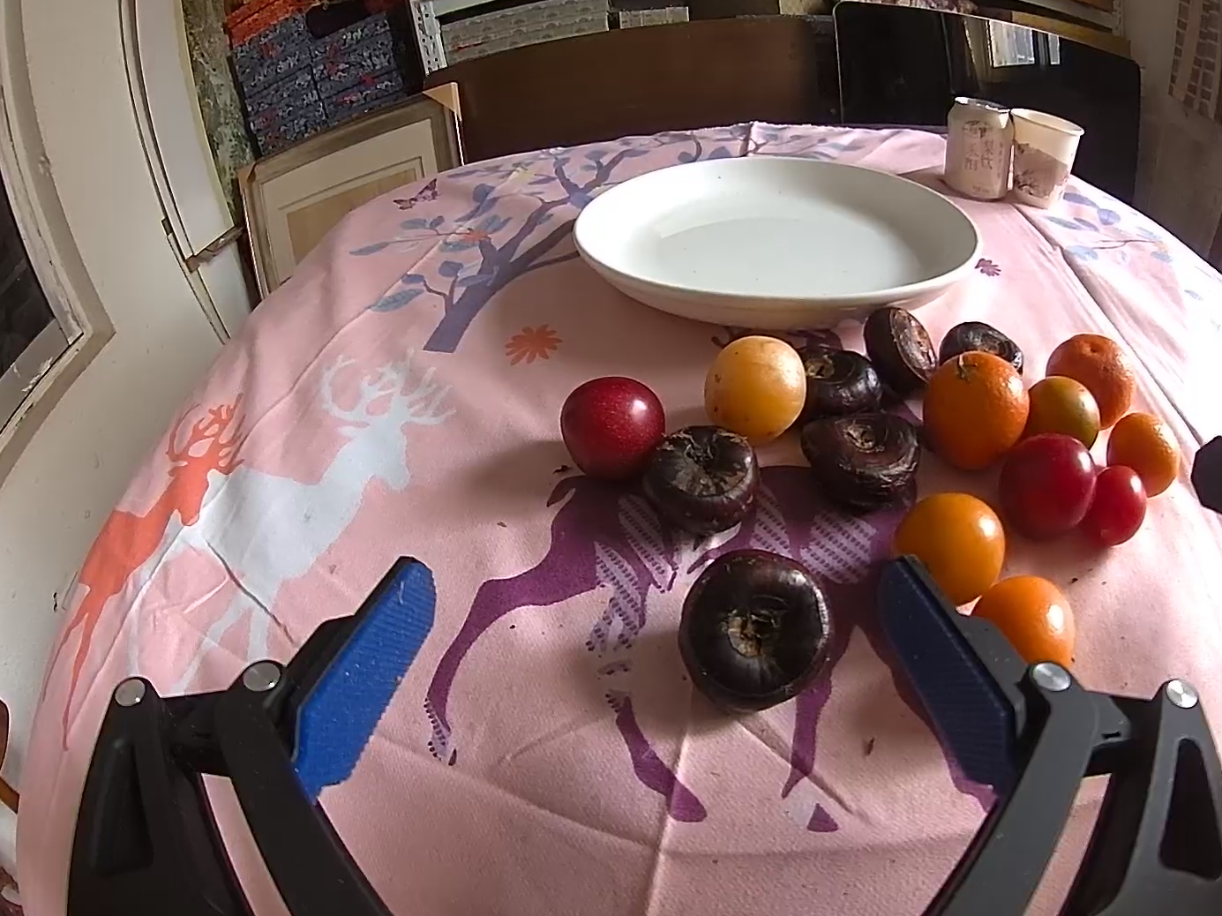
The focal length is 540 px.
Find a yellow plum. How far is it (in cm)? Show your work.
Pixel: (756, 388)
Edges: (734, 431), (781, 339)
Size in pixels = √((781 − 734)² + (431 − 339)²) = 103 px
True size ≈ 3.9 cm
Depth = focal length × true size ÷ size in pixels = 540 × 3.9 ÷ 103 = 20.4 cm
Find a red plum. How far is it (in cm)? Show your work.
Pixel: (613, 425)
Edges: (560, 428), (666, 428)
Size in pixels = 666 − 560 = 106 px
True size ≈ 3.9 cm
Depth = focal length × true size ÷ size in pixels = 540 × 3.9 ÷ 106 = 19.9 cm
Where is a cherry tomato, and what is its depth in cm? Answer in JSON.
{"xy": [1116, 504], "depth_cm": 14.1}
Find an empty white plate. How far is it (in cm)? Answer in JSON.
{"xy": [774, 298], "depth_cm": 22.5}
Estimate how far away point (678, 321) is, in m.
0.290
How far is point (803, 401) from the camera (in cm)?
20.0
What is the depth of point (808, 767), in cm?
12.0
